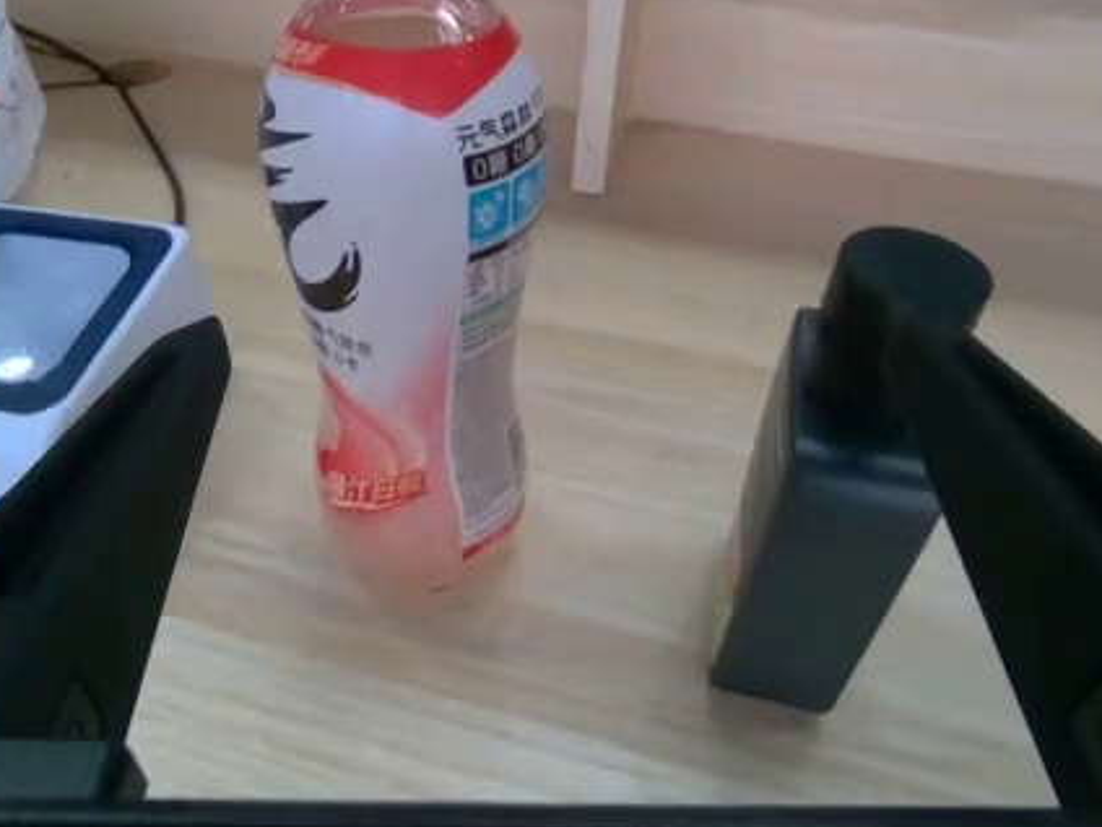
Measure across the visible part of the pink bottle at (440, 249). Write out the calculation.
Real size ≈ 5.6 cm
Edge pixels: (284, 249), (528, 249)
Size in pixels = 528 - 284 = 244 px
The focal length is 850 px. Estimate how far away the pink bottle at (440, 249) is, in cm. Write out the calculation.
Distance = focal length * real size / size in pixels = 850 * 5.6 / 244 = 19.5 cm
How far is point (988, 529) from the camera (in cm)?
9.8
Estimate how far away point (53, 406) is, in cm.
26.1
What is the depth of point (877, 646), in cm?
27.8
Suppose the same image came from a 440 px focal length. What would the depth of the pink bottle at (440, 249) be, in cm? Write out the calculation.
Distance = focal length * real size / size in pixels = 440 * 5.6 / 244 = 10.1 cm
